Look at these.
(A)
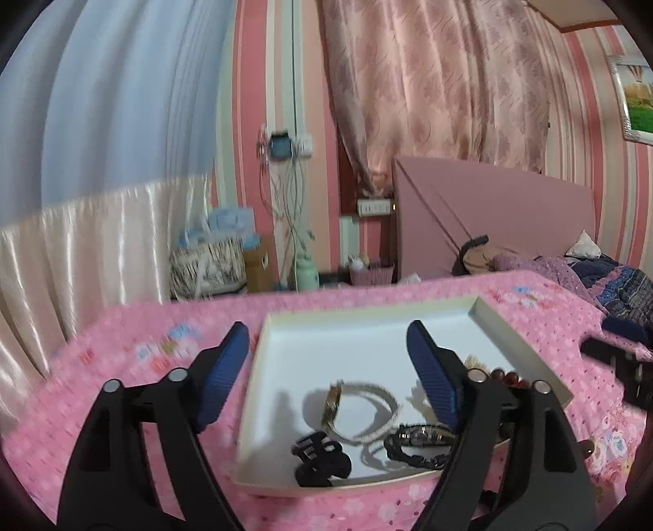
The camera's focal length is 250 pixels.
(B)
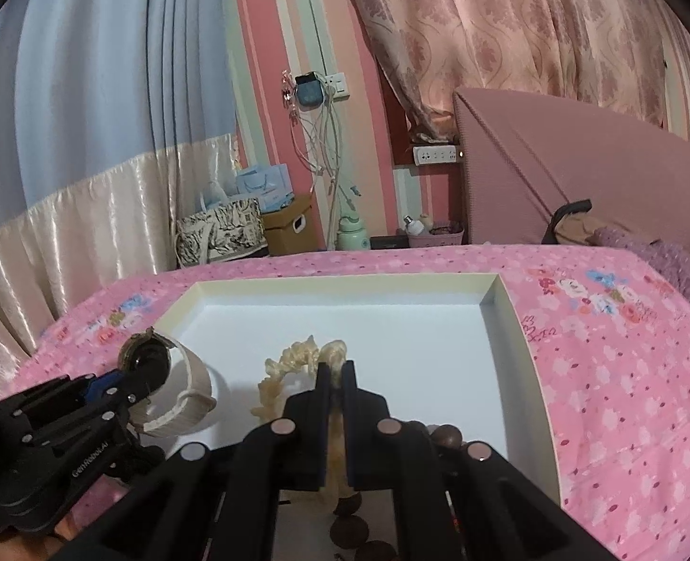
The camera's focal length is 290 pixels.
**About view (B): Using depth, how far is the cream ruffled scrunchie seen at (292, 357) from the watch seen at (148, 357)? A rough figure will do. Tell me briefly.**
Roughly 10 centimeters in a straight line.

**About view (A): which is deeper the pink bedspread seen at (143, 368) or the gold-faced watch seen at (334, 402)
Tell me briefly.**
The farther one is the pink bedspread.

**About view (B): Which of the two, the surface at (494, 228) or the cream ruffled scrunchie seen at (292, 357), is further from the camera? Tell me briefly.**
The farther one is the surface at (494, 228).

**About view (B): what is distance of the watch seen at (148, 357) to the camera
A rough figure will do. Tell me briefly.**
It's 16 centimeters away.

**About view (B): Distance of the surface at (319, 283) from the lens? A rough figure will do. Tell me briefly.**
Around 29 centimeters.

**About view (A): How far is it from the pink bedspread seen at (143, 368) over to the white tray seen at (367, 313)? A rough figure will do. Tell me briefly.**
Roughly 32 centimeters.

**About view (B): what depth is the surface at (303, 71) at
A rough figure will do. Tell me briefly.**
82 centimeters or so.

